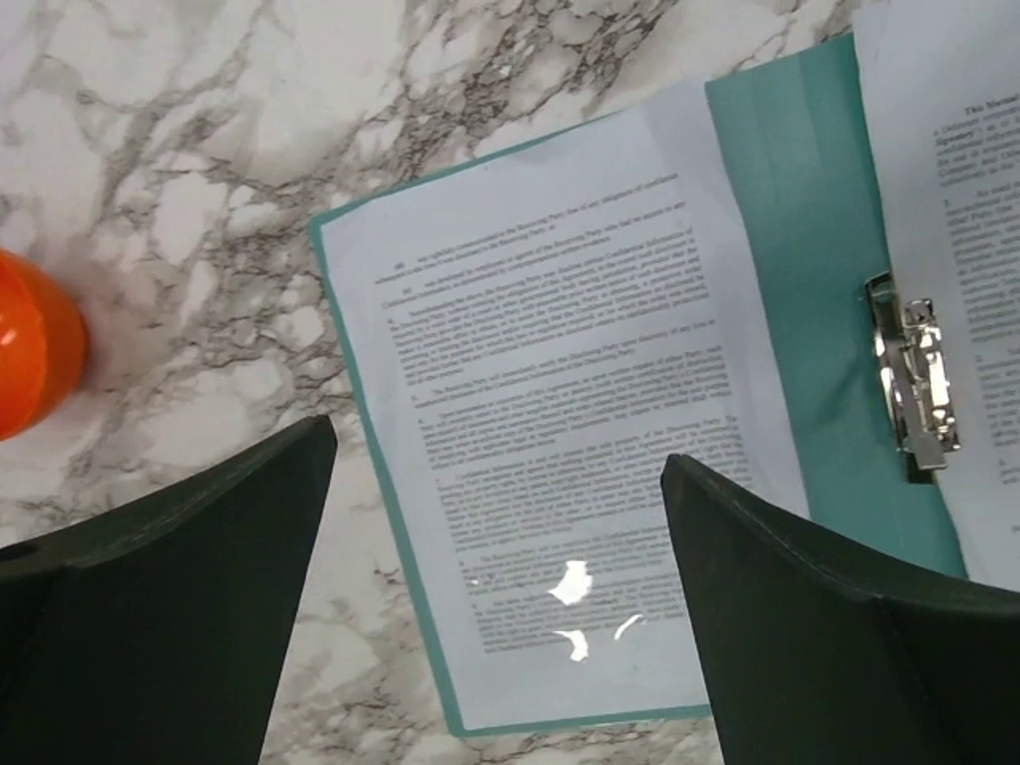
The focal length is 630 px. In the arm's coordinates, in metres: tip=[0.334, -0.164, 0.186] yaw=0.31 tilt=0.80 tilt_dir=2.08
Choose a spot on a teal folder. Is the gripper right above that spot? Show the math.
Teal folder: pixel (788, 115)
Where the gripper would land: (573, 395)
Gap right in the picture ≈ 0.098 m
Gap up in the picture ≈ 0.128 m
Picture right, in the arm's axes = (cos(yaw), sin(yaw)) = (cos(0.31), sin(0.31)) = (0.952, 0.305)
Picture up, in the arm's axes = (-sin(yaw), cos(yaw)) = (-0.305, 0.952)
Move = gap right · picture right + gap up · picture up = 0.098 · (0.952, 0.305) + 0.128 · (-0.305, 0.952) = (0.054, 0.152) m
New position = tip + move = (0.334, -0.164) + (0.054, 0.152) = (0.388, -0.012) m
Length of the move = √(0.054² + 0.152²) = 0.161 m
Lined up (within 0.02 m)? 0.161 ≥ 0.02, so no
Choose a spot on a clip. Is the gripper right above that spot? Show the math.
Clip: pixel (909, 335)
Where the gripper would land: (573, 395)
Gap right in the picture ≈ 0.151 m
Gap up in the picture ≈ 0.029 m
Picture right, in the arm's axes = (cos(yaw), sin(yaw)) = (cos(0.31), sin(0.31)) = (0.952, 0.305)
Picture up, in the arm's axes = (-sin(yaw), cos(yaw)) = (-0.305, 0.952)
Move = gap right · picture right + gap up · picture up = 0.151 · (0.952, 0.305) + 0.029 · (-0.305, 0.952) = (0.135, 0.074) m
New position = tip + move = (0.334, -0.164) + (0.135, 0.074) = (0.469, -0.090) m
Length of the move = √(0.135² + 0.074²) = 0.154 m
Lined up (within 0.02 m)? 0.154 ≥ 0.02, so no
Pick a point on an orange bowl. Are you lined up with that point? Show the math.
Orange bowl: pixel (43, 341)
Where the gripper would land: (573, 395)
Gap right in the picture ≈ -0.273 m
Gap up in the picture ≈ 0.029 m
Picture right, in the arm's axes = (cos(yaw), sin(yaw)) = (cos(0.31), sin(0.31)) = (0.952, 0.305)
Picture up, in the arm's axes = (-sin(yaw), cos(yaw)) = (-0.305, 0.952)
Move = gap right · picture right + gap up · picture up = -0.273 · (0.952, 0.305) + 0.029 · (-0.305, 0.952) = (-0.269, -0.056) m
New position = tip + move = (0.334, -0.164) + (-0.269, -0.056) = (0.065, -0.220) m
Length of the move = √((-0.269)² + (-0.056)²) = 0.275 m
Lined up (within 0.02 m)? 0.275 ≥ 0.02, so no
